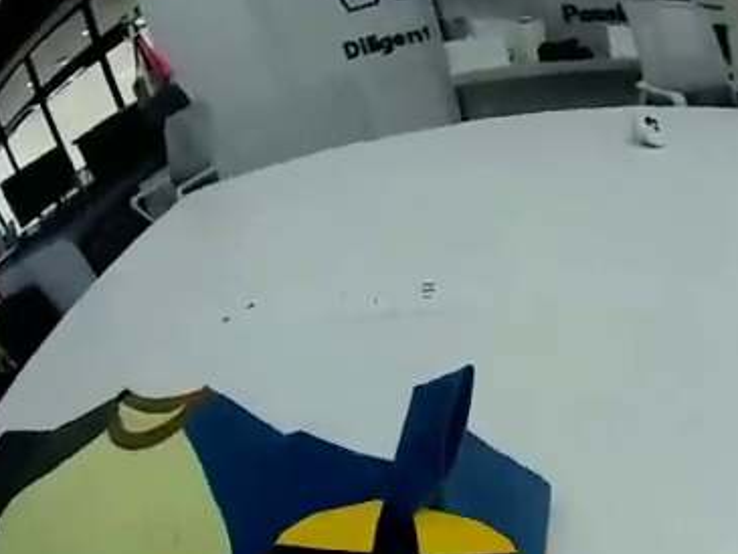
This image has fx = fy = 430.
1. What's the camera's distance to pixel [91, 134]? Reply in plain English.
The camera depth at pixel [91, 134] is 118.0 inches.
2. Is pixel [98, 532] located more distant from the camera compared to pixel [419, 466]?
yes
3. Estimate the distance from the camera to pixel [625, 231]. Reply in plain English.
The range from the camera to pixel [625, 231] is 15.1 inches.
4. Which is closer to where the photo was taken from, pixel [263, 534] or pixel [265, 275]? Reply in plain English.
The nearer to the camera, of pixel [263, 534] and pixel [265, 275], is pixel [263, 534].
5. Please estimate how far pixel [263, 534] lies from pixel [98, 532]. Reply in plain English.
A string stretched from pixel [263, 534] to pixel [98, 532] would measure 6.5 inches.
6. What distance is pixel [455, 356] from the camera at? Reply in plain English.
The camera is separated from pixel [455, 356] by 12.5 inches.
